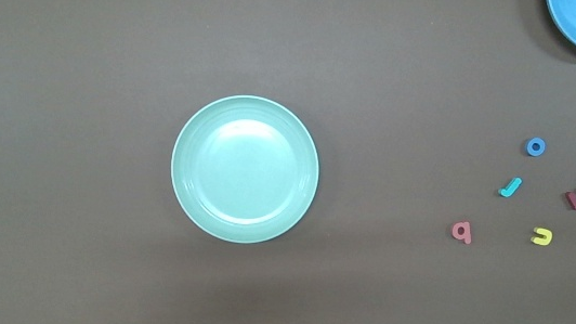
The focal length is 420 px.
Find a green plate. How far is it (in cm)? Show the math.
Position in the image: (246, 169)
Endpoints: (245, 95), (245, 243)
Span in pixels = 243 − 95 = 148 px
Actual span ≈ 19.8 cm
Depth = focal length × actual span / span in pixels = 420 × 19.8 / 148 = 56.2 cm
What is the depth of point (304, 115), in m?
0.579
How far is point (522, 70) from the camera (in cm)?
57.2
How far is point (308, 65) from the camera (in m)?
0.570
